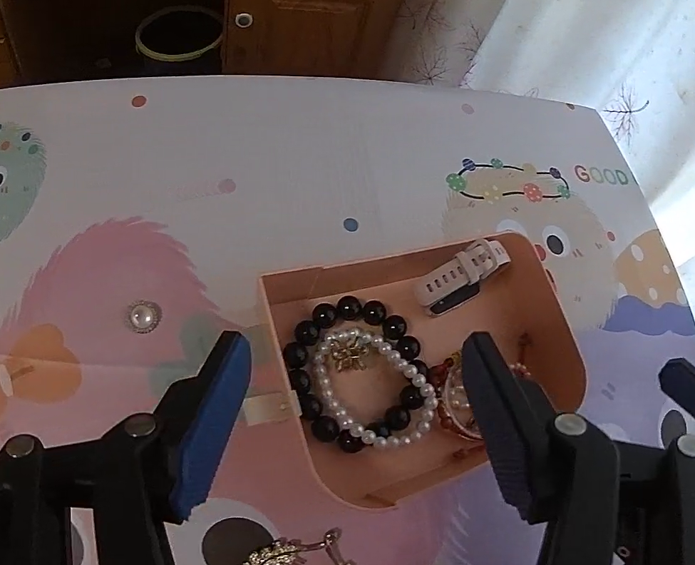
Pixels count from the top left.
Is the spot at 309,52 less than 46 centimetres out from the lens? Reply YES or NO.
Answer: NO
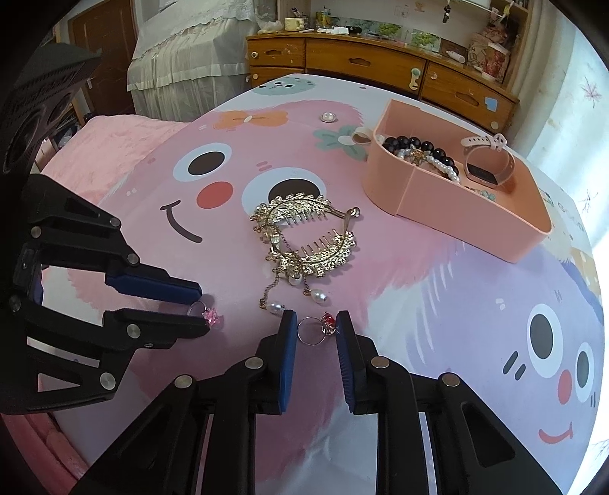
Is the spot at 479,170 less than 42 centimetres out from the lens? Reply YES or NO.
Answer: YES
